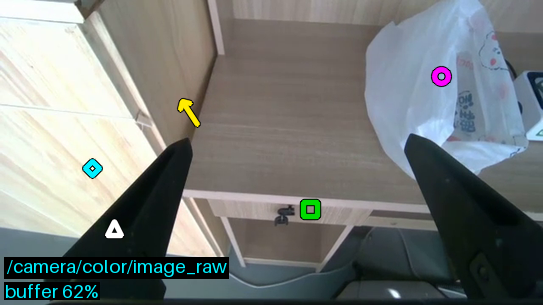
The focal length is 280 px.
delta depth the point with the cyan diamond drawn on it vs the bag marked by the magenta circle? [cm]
11.5
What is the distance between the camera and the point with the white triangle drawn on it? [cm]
8.0
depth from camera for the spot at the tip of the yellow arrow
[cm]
48.1
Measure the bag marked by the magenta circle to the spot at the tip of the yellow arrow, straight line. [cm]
40.0
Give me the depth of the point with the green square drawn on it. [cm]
50.6
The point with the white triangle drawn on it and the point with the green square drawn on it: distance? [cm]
44.8
